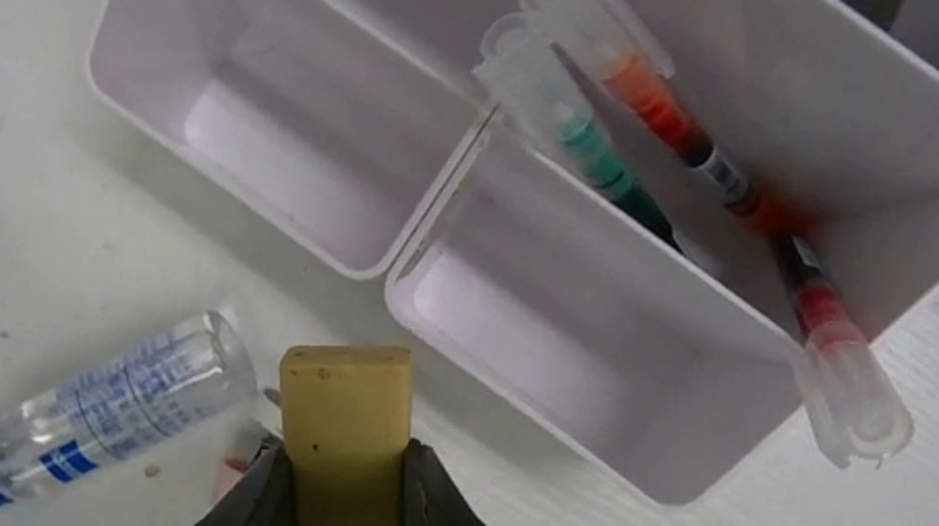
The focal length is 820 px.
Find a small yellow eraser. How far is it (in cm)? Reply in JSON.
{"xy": [347, 396], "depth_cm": 13.5}
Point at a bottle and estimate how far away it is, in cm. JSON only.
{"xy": [185, 373], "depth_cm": 25.0}
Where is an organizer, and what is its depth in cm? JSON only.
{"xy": [301, 7], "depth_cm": 19.7}
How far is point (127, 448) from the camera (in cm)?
25.6
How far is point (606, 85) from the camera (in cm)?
17.4
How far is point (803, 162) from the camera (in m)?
0.212
